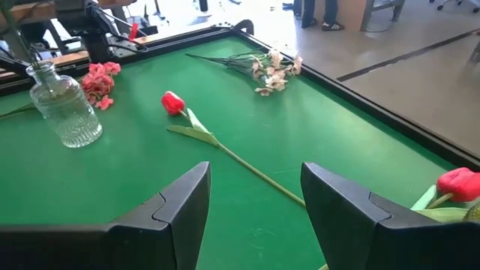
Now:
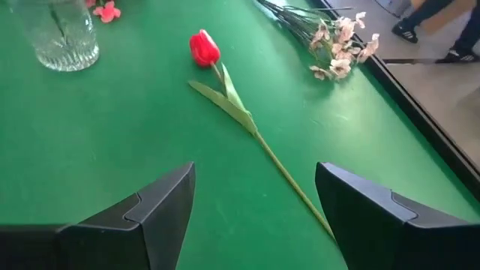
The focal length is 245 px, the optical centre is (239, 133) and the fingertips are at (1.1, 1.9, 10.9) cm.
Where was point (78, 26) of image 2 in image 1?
[85, 115]
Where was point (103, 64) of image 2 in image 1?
[106, 135]
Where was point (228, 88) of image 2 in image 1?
[193, 121]
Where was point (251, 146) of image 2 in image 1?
[219, 154]
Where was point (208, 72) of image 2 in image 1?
[179, 116]
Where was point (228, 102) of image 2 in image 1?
[194, 130]
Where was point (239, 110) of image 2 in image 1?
[203, 133]
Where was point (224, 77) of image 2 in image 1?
[189, 116]
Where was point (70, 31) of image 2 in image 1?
[81, 120]
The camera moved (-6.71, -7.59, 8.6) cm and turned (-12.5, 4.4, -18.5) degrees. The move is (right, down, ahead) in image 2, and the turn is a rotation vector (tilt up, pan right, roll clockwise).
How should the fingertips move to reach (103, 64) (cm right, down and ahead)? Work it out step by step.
Match in image 1: (106, 135)
Lens distortion: small
Corrected for the turn = (106, 135) rotated by (12.5, -4.4, 18.5) degrees = (90, 30)
Disparity in y = 30 - 64 = -34 px
Pixels from centre = 30 - 133 = -103 px
Depth = (focal length * move down - pixels from centre * move ahead) / disparity = (245 * (-7.59) - (-103) * 8.6) / (-34) = (-1859.55 - (-885.8)) / (-34) = -973.75 / (-34) = 28.6 cm
Right of the camera = (x - centre x) * depth / focal length = (103 - 239) * 28.6 / 245 = -15.9 cm
Down from the camera = (y - centre y) * depth / focal length = (64 - 133) * 28.6 / 245 = -8.1 cm
Offset = (right, down, depth) - fingertips = (-15.9, -8.1, 28.6) - (1.1, 1.9, 10.9) = (-17.0, -10.0, 17.7) cm
Is that point where the fingertips would close? no
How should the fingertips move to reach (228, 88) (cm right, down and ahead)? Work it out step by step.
Match in image 1: (193, 121)
Lens distortion: small
Corrected for the turn = (193, 121) rotated by (12.5, -4.4, 18.5) degrees = (187, 48)
Disparity in x = 187 - 228 = -41 px
Pixels from centre = 187 - 239 = -52 px
Depth = (focal length * move right - pixels from centre * move ahead) / disparity = (245 * (-6.71) - (-52) * 8.6) / (-41) = (-1643.95 - (-447.2)) / (-41) = -1196.75 / (-41) = 29.2 cm
Right of the camera = (x - centre x) * depth / focal length = (228 - 239) * 29.2 / 245 = -1.3 cm
Down from the camera = (y - centre y) * depth / focal length = (88 - 133) * 29.2 / 245 = -5.4 cm
Offset = (right, down, depth) - fingertips = (-1.3, -5.4, 29.2) - (1.1, 1.9, 10.9) = (-2.4, -7.3, 18.3) cm
Is that point where the fingertips would close? no
